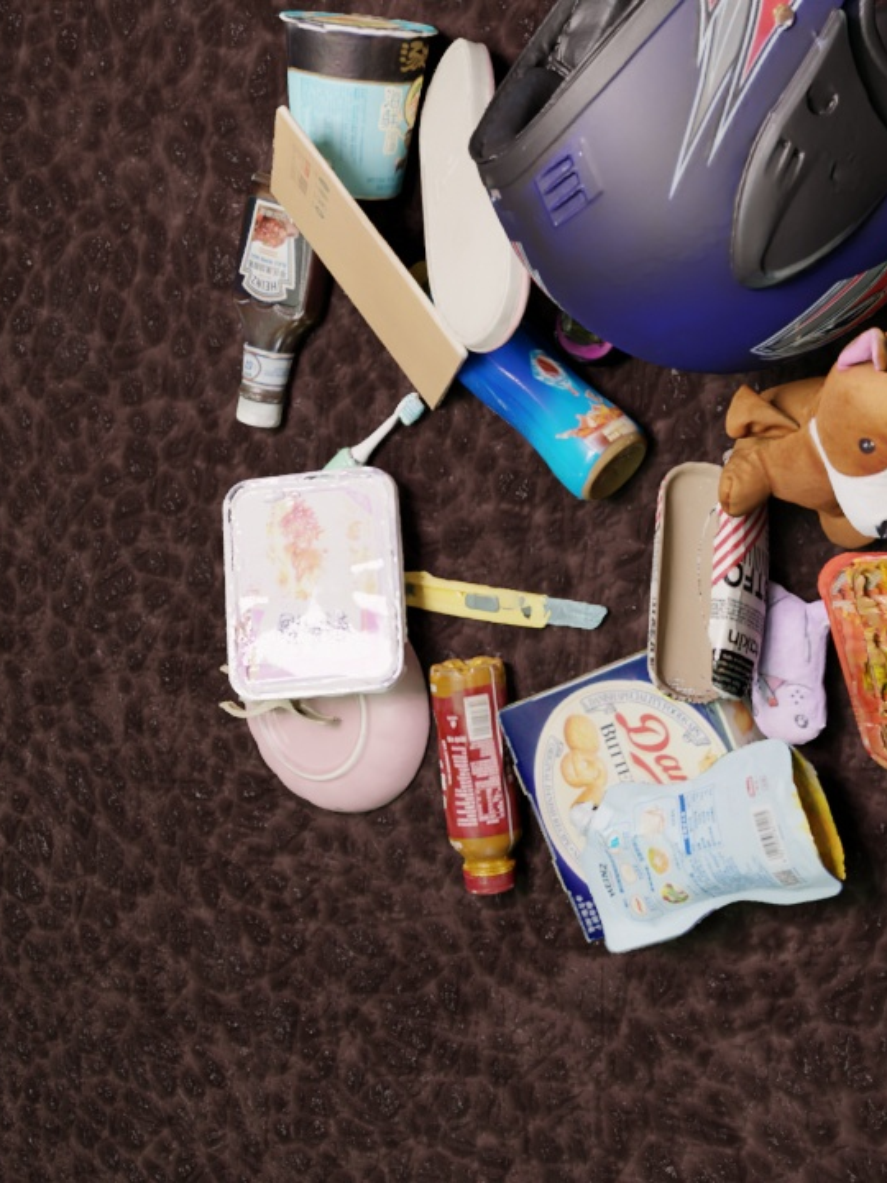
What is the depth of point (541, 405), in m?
1.028
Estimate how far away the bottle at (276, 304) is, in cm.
119.4
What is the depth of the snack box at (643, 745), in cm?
106.0
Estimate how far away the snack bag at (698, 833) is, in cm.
99.9
